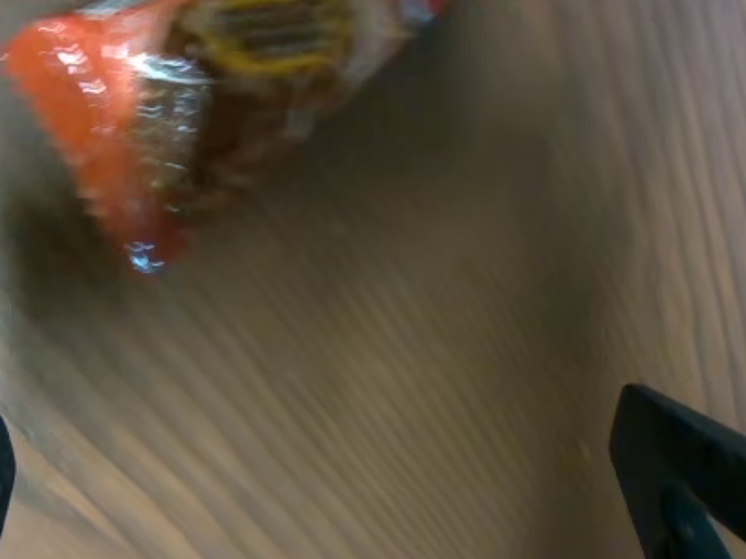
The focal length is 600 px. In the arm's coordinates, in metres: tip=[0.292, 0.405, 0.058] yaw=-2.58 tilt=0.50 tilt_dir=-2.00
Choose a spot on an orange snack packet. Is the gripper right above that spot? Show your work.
Orange snack packet: at (239, 54)
Spot straight below the gripper: (191, 328)
Offset right in the picture ≈ 0.003 m
Offset up in the picture ≈ 0.065 m
Picture right, in the arm's axes = (cos(yaw), sin(yaw)) = (cos(-2.58), sin(-2.58)) = (-0.846, -0.533)
Picture up, in the arm's axes = (-sin(yaw), cos(yaw)) = (0.533, -0.846)
Move = offset right × picture right + offset up × picture up = 0.003 × (-0.846, -0.533) + 0.065 × (0.533, -0.846) = (0.032, -0.057) m
Target = tip + move = (0.292, 0.405) + (0.032, -0.057) = (0.324, 0.348) m
Length of the move = √(0.032² + (-0.057)²) = 0.065 m
Lined up (within 0.02 m)? 0.065 ≥ 0.02, so no
